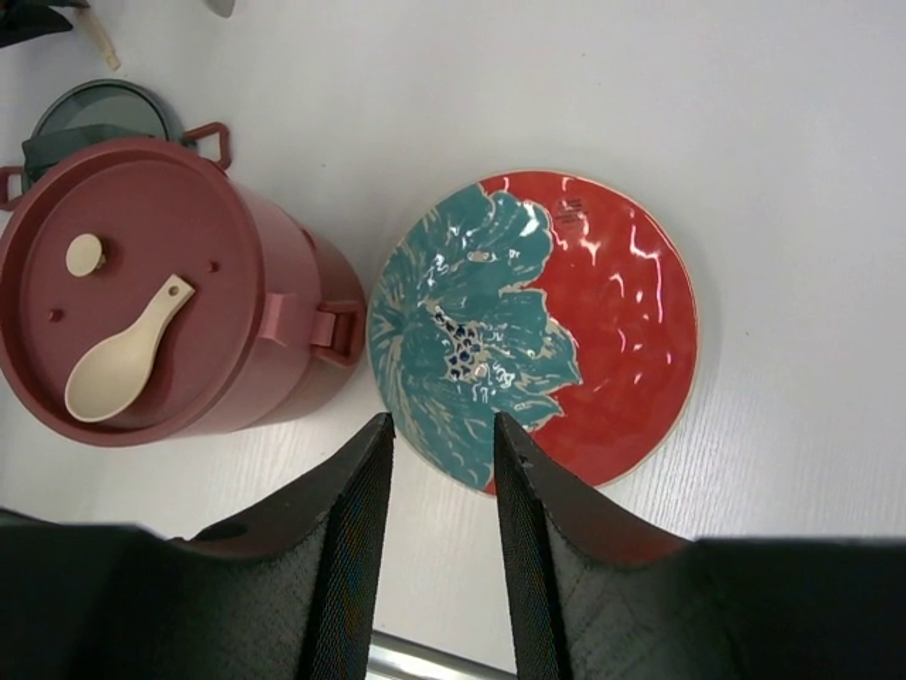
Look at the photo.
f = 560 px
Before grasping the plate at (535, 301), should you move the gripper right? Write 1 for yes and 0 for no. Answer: 1
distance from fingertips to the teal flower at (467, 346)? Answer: Looks like 0.232m.
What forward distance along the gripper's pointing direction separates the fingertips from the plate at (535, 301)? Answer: Looks like 0.182m.
